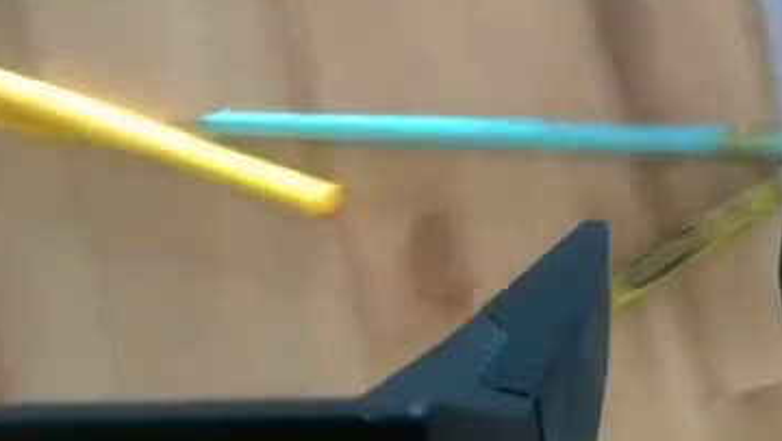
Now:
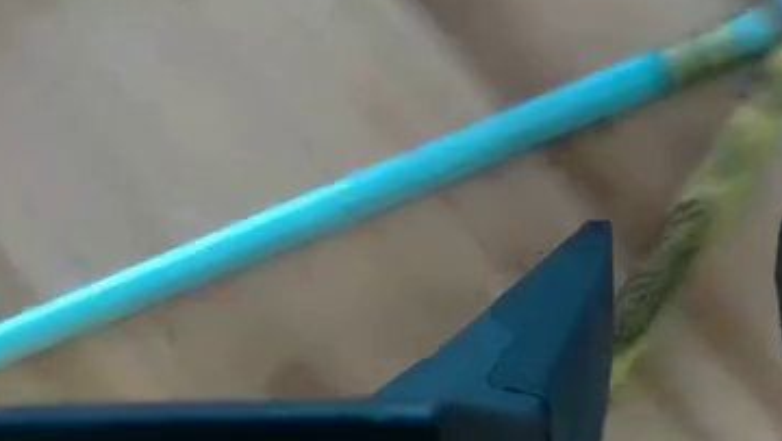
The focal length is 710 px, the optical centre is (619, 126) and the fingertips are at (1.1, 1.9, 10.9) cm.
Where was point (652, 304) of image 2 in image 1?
[658, 271]
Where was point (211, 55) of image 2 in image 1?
[474, 21]
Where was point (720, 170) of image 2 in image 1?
[728, 214]
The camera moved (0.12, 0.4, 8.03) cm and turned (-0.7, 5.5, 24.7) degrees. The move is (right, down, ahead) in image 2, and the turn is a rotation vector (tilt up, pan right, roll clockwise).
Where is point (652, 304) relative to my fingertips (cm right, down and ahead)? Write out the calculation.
Same point in image 1: (658, 271)
Lens distortion: small
Corrected for the turn = (658, 271) rotated by (0.7, -5.5, -24.7) degrees = (647, 247)
Shift in y = 247 - 304 = -57 px
Pixels from centre = 247 - 126 = 121 px
Depth = (focal length · move down - pixels from centre · move ahead) / shift = (710 · 0.4 - 121 · 8.03) / (-57) = (284 - 971.63) / (-57) = -687.63 / (-57) = 12.1 cm
Right of the camera = (x - centre x) · depth / focal length = (652 - 619) · 12.1 / 710 = 0.6 cm
Down from the camera = (y - centre y) · depth / focal length = (304 - 126) · 12.1 / 710 = 3.0 cm
Offset = (right, down, depth) - fingertips = (0.6, 3.0, 12.1) - (1.1, 1.9, 10.9) = (-0.5, 1.1, 1.2) cm
Between the fingers? maybe
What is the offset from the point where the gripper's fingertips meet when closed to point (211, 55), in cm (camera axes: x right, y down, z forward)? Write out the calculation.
Same point in image 1: (474, 21)
Lens distortion: small
Corrected for the turn = (474, 21) rotated by (0.7, -5.5, -24.7) degrees = (369, 96)
Shift in x = 369 - 211 = 158 px
Pixels from centre = 369 - 619 = -250 px
Depth = (focal length · move right - pixels from centre · move ahead) / shift = (710 · 0.12 - (-250) · 8.03) / 158 = (85.2 - (-2007.5)) / 158 = 2092.7 / 158 = 13.2 cm
Right of the camera = (x - centre x) · depth / focal length = (211 - 619) · 13.2 / 710 = -7.6 cm
Down from the camera = (y - centre y) · depth / focal length = (55 - 126) · 13.2 / 710 = -1.3 cm
Offset = (right, down, depth) - fingertips = (-7.6, -1.3, 13.2) - (1.1, 1.9, 10.9) = (-8.7, -3.2, 2.3) cm
Between the fingers? no
